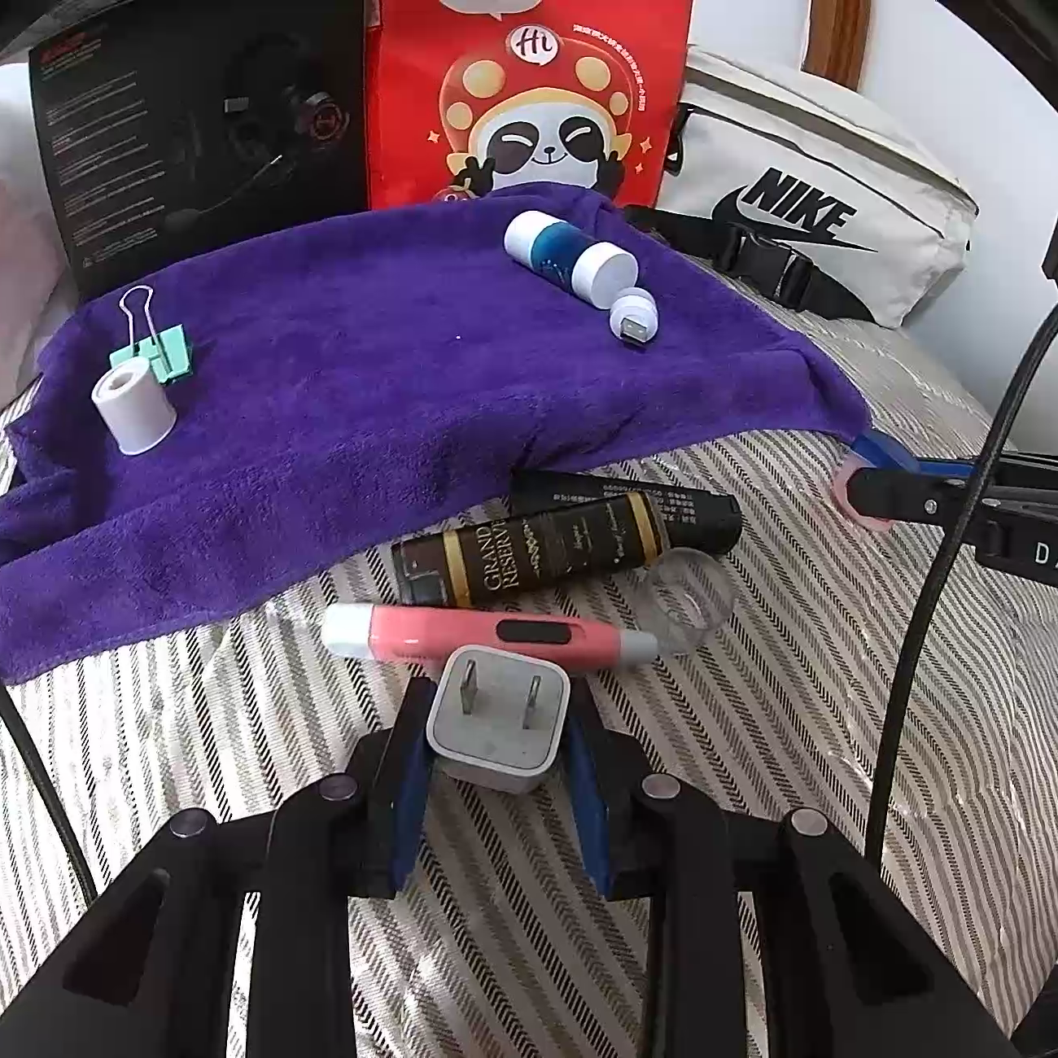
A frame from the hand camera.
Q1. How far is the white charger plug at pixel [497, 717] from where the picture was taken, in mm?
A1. 98 mm

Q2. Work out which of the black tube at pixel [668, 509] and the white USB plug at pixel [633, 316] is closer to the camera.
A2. the black tube

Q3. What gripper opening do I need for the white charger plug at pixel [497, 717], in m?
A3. 0.027 m

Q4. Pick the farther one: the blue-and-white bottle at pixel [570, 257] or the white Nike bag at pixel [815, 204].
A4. the white Nike bag

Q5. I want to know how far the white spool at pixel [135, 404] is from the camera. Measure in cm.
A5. 14.9 cm

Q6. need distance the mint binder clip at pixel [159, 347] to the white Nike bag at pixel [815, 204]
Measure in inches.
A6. 18.0 in

